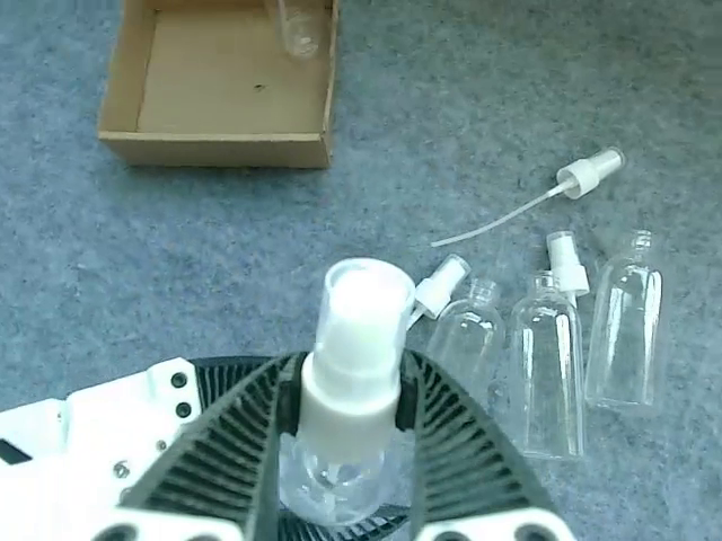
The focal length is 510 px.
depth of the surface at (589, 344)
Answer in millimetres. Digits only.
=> 323
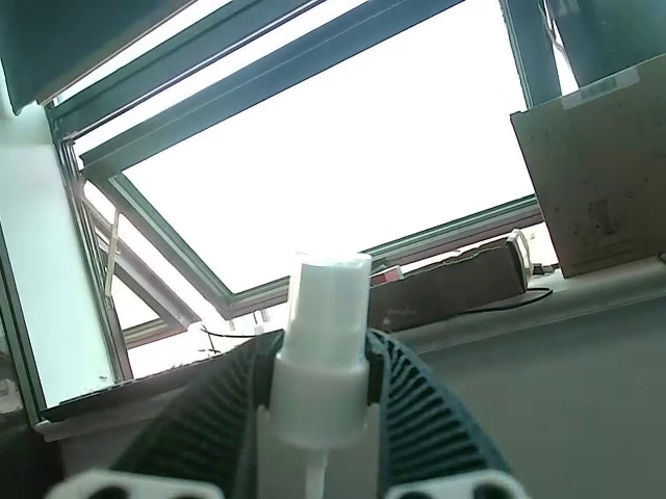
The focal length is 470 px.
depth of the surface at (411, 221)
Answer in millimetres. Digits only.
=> 877
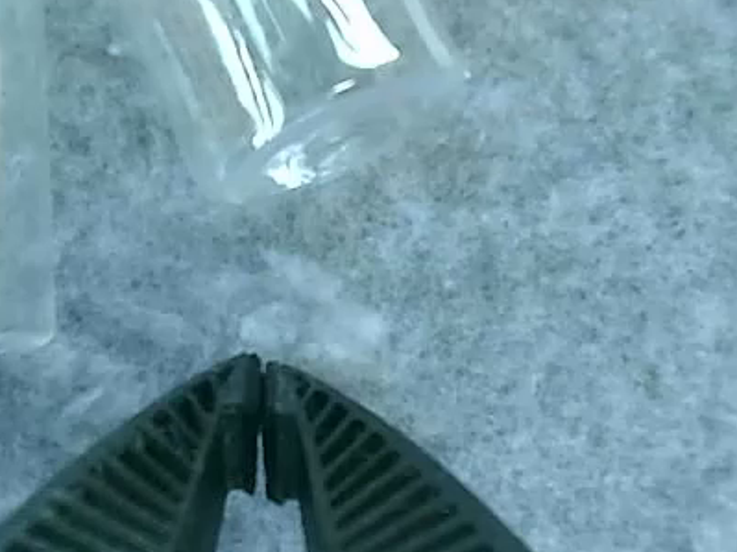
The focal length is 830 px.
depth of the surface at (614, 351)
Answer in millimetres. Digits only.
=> 137
